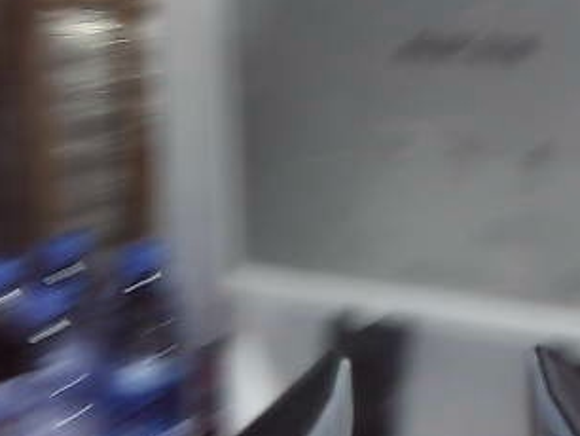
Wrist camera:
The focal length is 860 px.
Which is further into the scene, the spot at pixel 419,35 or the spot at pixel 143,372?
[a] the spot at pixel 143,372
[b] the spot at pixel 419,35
a
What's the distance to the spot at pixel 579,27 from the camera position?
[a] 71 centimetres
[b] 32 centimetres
b
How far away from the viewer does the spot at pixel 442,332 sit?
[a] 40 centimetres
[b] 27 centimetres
a
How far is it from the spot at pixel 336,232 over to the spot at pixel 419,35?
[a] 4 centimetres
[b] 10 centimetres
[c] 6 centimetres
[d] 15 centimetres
b
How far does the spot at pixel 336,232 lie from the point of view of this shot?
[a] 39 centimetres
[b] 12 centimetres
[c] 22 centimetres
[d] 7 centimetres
a
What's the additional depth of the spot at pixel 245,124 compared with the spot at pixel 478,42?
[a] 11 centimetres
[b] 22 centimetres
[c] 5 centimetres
c
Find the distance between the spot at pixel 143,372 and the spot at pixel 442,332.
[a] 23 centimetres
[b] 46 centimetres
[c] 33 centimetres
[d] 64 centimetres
c
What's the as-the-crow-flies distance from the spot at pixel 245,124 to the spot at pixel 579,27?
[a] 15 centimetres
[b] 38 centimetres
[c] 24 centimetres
a
